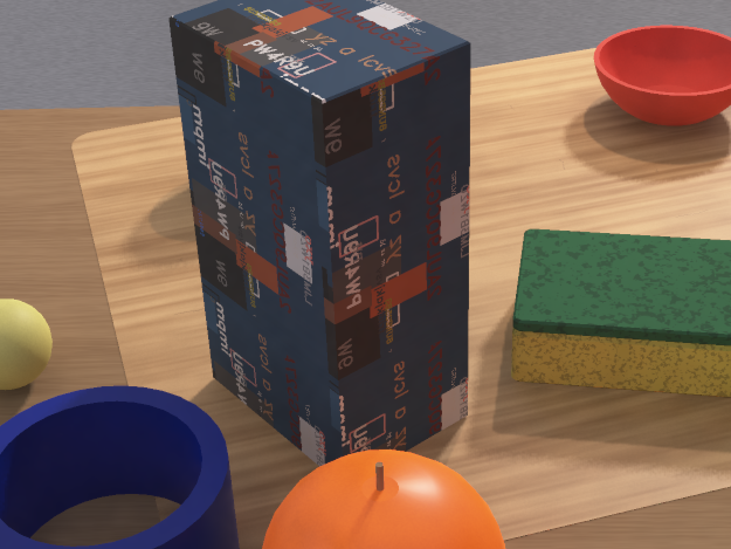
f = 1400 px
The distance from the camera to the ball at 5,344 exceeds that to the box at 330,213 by 10.7 cm.
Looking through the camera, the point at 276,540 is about 45.3 cm away.
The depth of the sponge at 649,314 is 59.0 cm.
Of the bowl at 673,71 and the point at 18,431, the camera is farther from the bowl at 673,71.
